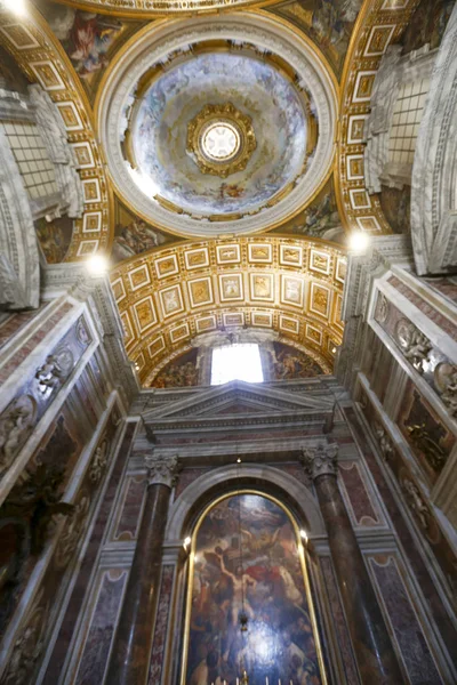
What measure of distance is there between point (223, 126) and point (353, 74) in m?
4.78

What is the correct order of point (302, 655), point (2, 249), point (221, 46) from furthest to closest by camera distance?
point (221, 46), point (2, 249), point (302, 655)

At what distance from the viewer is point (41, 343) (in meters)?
7.32

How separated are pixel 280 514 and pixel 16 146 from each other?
10919mm

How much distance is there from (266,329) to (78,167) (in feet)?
28.7

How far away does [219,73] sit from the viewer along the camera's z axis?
11508 millimetres

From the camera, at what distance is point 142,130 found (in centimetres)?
1159

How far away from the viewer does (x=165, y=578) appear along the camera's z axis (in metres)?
7.56

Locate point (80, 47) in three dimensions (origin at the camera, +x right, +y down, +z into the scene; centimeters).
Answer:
(-383, -765, 917)

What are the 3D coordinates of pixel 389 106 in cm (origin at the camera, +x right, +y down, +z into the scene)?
(420, -618, 927)

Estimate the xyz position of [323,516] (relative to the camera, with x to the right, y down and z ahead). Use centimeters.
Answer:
(219, 400, 814)

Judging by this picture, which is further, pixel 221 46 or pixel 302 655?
pixel 221 46

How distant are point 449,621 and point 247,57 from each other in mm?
14805

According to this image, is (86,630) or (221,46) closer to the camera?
(86,630)

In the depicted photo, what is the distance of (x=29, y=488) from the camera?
6.59 metres

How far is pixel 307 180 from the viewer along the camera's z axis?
11273 millimetres

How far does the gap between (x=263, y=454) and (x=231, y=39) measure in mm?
11825

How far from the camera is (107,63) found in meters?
9.67

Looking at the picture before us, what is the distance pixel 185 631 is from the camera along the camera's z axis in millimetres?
6969

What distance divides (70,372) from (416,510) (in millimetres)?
8288

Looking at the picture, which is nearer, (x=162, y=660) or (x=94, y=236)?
(x=162, y=660)

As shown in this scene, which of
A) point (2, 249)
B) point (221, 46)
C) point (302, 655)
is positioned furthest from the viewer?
point (221, 46)

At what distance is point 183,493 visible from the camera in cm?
908
